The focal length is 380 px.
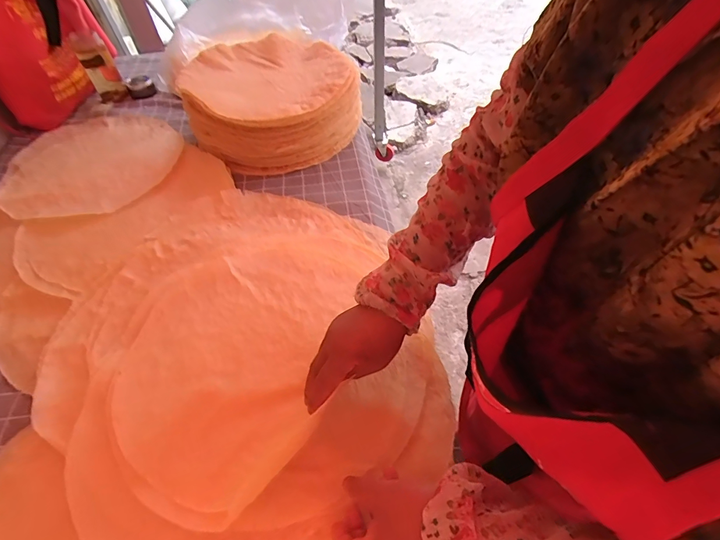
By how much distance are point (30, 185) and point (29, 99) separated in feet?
0.839

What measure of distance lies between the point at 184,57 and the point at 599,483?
4.034ft

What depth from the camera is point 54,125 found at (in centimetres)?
97.1

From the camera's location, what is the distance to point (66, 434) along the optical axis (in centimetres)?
46.2

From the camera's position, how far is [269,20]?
3.899 ft

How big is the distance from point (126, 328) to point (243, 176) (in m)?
0.380

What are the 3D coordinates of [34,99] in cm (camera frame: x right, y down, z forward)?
(-75.5, -39.6, 89.2)

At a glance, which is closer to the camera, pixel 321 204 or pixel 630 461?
pixel 630 461

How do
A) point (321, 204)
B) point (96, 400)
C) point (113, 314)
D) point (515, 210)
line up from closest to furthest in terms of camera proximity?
point (515, 210) → point (96, 400) → point (113, 314) → point (321, 204)

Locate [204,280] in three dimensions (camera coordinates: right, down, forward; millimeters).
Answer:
(-234, 16, 579)

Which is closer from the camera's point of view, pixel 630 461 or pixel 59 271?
pixel 630 461

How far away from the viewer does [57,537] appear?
0.397 m

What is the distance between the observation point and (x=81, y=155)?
829 mm

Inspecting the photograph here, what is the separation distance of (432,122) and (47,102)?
1.700 metres

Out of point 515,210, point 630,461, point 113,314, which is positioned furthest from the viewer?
point 113,314

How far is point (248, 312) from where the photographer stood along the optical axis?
541 millimetres

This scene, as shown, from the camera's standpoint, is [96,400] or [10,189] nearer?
[96,400]

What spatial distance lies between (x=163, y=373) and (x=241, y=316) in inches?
4.65

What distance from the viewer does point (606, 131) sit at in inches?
7.70

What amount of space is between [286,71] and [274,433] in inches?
29.41

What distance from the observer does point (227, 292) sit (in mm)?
565

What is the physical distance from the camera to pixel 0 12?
842 mm

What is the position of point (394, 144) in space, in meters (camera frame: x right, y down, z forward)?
(0.177, -0.638, 1.948)
